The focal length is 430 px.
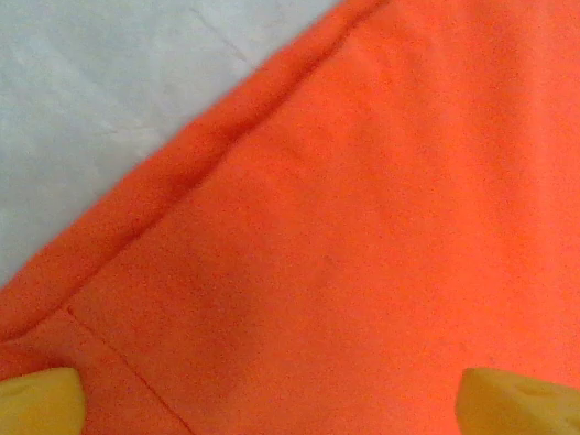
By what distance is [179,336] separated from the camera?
0.332 feet

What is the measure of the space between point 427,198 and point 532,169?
0.165 ft

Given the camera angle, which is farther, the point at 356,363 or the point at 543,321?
the point at 543,321

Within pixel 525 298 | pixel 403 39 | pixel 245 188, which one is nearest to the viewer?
pixel 245 188

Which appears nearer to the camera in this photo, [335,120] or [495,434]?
[495,434]

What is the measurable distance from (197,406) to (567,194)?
0.153 metres

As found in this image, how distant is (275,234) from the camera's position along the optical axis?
0.367ft

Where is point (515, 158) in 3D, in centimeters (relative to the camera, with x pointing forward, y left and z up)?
(15.3, -7.8, 2.0)

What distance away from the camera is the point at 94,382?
0.306ft

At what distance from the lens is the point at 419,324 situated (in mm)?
137

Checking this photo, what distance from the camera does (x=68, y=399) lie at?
85 millimetres

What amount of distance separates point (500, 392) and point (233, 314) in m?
0.060

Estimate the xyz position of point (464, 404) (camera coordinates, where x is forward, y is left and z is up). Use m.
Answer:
(0.093, -0.037, -0.040)

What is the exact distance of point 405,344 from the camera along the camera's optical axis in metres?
0.134

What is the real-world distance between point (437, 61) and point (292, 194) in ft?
0.209

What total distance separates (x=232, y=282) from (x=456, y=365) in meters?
0.087

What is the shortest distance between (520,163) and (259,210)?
0.328ft

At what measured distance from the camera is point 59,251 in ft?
0.292

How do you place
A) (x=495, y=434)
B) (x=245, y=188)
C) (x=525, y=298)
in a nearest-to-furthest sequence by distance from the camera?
(x=495, y=434) → (x=245, y=188) → (x=525, y=298)

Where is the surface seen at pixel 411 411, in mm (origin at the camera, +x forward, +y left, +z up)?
(137, -38, -62)

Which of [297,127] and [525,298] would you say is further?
[525,298]

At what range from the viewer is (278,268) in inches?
4.44

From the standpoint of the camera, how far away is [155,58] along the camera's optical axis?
98 millimetres
